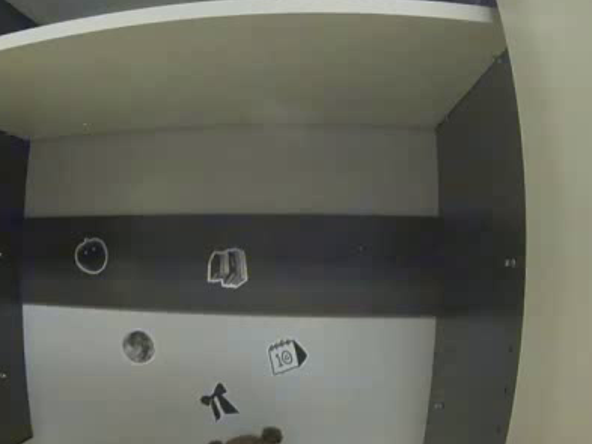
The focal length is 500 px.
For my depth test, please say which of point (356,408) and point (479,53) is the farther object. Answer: Point (356,408)
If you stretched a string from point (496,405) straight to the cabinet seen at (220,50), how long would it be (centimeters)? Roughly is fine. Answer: 34 centimeters
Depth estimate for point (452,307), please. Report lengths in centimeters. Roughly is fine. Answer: 45 centimeters
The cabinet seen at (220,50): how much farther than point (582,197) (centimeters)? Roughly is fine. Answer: 13 centimeters
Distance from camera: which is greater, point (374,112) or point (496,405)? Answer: Point (374,112)
